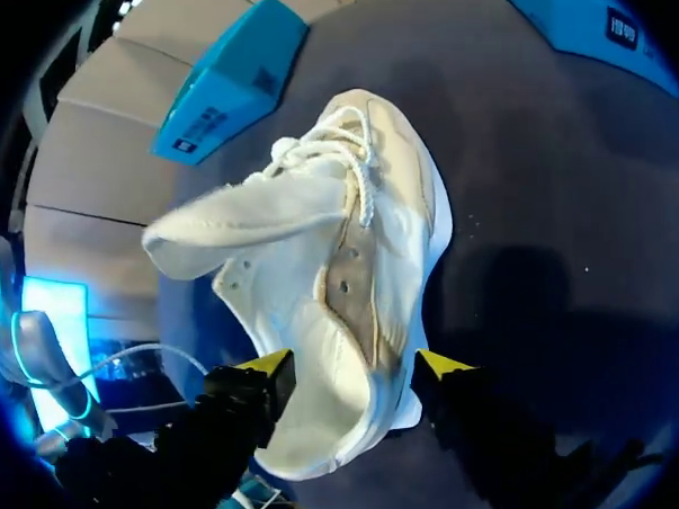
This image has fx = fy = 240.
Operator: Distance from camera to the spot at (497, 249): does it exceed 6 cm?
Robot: Yes
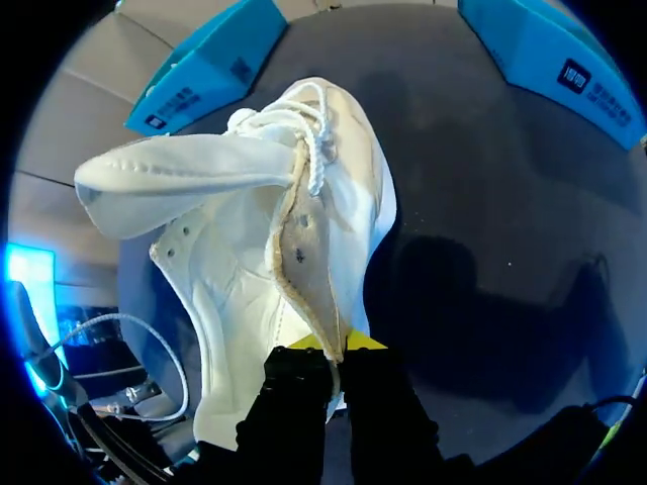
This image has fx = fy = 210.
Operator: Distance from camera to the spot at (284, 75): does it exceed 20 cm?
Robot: Yes
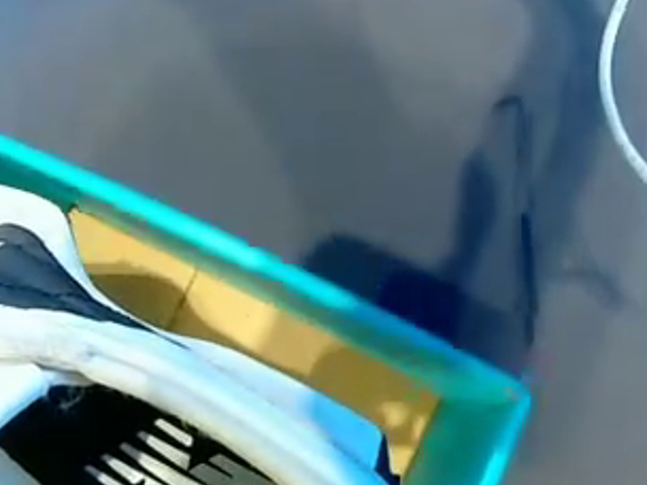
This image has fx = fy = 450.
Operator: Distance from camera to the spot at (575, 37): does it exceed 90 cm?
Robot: No
